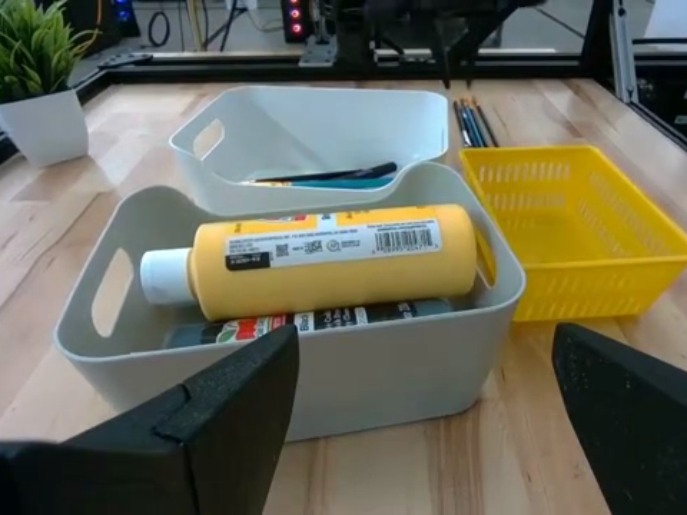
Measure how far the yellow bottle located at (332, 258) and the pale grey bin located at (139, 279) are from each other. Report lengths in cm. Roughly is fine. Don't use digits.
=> ten centimetres
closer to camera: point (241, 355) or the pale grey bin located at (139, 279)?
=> point (241, 355)
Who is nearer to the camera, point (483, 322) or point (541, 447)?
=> point (483, 322)
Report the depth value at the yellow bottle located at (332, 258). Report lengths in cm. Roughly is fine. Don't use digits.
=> twenty-two centimetres
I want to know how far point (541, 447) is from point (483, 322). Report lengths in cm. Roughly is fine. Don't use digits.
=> eight centimetres
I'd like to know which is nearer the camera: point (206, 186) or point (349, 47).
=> point (206, 186)
